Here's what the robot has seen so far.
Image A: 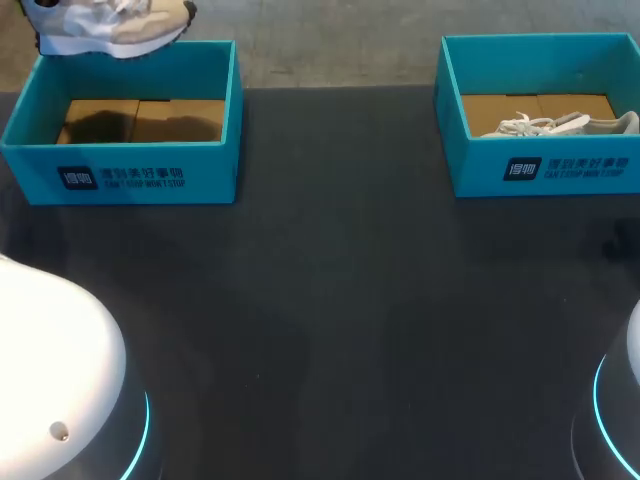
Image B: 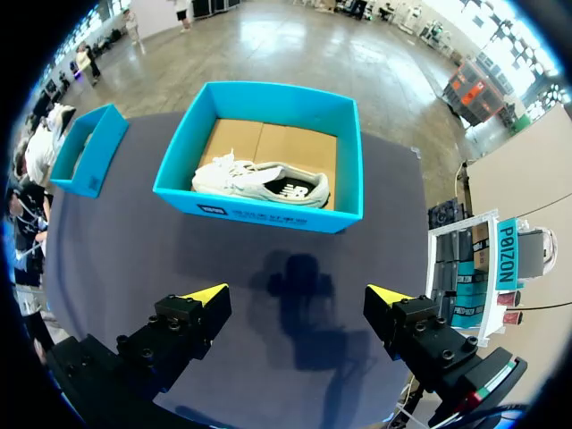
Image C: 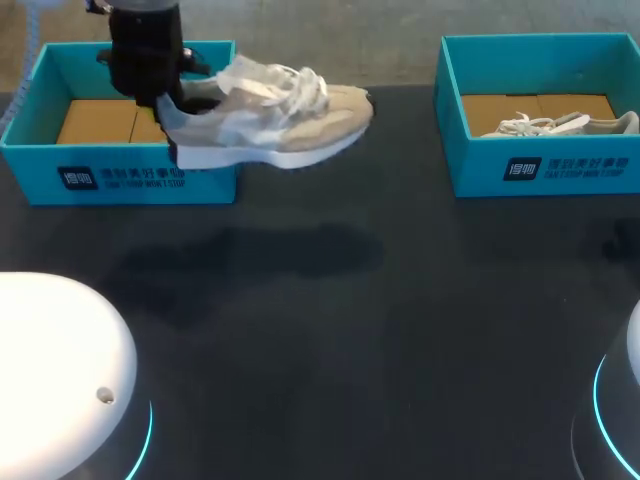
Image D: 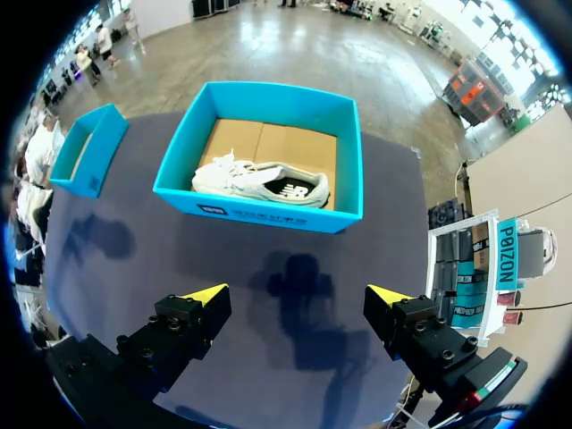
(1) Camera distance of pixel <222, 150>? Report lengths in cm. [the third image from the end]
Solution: About 43.6 cm
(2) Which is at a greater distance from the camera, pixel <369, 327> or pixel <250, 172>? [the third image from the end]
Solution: Pixel <369, 327>
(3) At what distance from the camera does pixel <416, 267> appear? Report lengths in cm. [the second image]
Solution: About 44.6 cm
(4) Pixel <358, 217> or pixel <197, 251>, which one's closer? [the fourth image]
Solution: Pixel <358, 217>
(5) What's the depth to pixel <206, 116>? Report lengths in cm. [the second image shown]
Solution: About 38.3 cm
